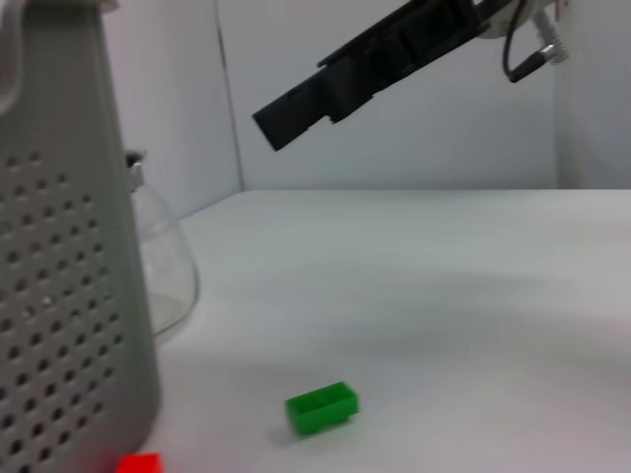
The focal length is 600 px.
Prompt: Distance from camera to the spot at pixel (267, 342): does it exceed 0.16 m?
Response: Yep

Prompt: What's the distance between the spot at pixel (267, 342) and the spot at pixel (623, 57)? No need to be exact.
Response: 0.51 m

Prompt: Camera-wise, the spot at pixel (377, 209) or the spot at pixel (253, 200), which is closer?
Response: The spot at pixel (377, 209)

